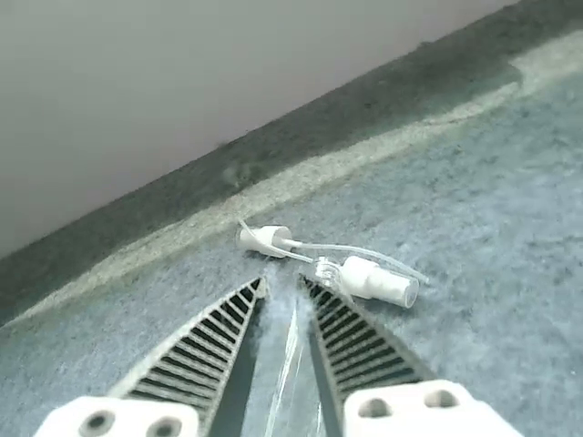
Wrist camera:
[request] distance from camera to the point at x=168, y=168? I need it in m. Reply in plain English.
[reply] The distance between the camera and the point at x=168, y=168 comes out to 0.471 m.
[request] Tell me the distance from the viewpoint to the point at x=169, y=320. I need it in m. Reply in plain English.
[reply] The point at x=169, y=320 lies at roughly 0.305 m from the camera.
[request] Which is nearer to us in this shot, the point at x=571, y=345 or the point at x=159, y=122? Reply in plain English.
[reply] Of the point at x=571, y=345 and the point at x=159, y=122, the camera is closer to the point at x=571, y=345.
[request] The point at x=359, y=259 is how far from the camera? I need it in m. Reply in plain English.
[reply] The point at x=359, y=259 lies at roughly 0.249 m from the camera.
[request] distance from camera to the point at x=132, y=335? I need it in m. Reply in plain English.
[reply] The image puts the point at x=132, y=335 at a depth of 0.311 m.
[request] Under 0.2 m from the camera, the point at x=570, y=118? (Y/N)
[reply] N
